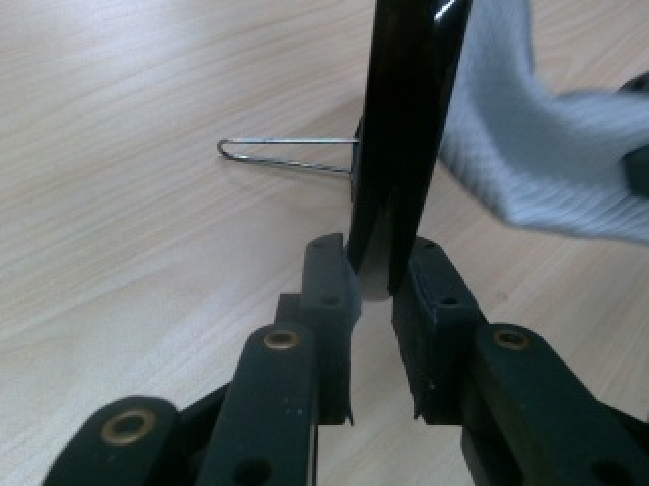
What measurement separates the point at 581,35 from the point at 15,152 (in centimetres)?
39.8

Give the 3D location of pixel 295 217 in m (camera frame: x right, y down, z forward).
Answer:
(-0.015, -0.013, 0.218)

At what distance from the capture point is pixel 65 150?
8.25 inches

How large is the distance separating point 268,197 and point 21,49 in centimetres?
15.4

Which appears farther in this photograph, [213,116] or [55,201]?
[213,116]

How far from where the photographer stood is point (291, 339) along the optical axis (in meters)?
0.074

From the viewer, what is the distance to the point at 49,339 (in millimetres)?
171

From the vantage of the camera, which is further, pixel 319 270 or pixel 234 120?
pixel 234 120

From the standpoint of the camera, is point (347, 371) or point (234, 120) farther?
point (234, 120)

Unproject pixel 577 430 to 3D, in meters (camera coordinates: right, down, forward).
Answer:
(0.031, 0.023, 0.053)

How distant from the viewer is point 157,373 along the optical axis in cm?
17.3

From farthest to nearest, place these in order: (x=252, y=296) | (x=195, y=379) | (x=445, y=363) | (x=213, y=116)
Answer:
1. (x=213, y=116)
2. (x=252, y=296)
3. (x=195, y=379)
4. (x=445, y=363)

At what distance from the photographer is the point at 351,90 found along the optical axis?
0.267 meters

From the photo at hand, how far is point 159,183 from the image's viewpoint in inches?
8.35

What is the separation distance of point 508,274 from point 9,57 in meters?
0.282

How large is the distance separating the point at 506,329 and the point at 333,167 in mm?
172

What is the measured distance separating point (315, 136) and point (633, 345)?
0.656 ft

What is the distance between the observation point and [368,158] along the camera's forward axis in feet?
0.219

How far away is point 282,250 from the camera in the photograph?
20.9 cm

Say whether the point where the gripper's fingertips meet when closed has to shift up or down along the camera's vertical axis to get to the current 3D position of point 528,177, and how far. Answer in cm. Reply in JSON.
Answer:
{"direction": "up", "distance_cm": 2.4}

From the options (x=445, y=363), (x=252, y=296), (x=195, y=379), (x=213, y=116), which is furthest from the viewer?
(x=213, y=116)

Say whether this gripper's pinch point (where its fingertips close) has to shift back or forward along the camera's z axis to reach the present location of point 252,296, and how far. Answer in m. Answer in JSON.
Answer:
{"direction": "forward", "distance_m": 0.082}

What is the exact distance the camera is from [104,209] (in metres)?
0.200

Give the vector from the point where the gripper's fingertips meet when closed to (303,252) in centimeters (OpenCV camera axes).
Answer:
(-2.0, -0.3, 9.7)

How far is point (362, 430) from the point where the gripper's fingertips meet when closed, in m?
0.095

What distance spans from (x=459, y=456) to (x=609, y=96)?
0.147 m

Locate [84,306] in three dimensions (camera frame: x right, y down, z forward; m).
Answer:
(-0.098, 0.026, 0.179)
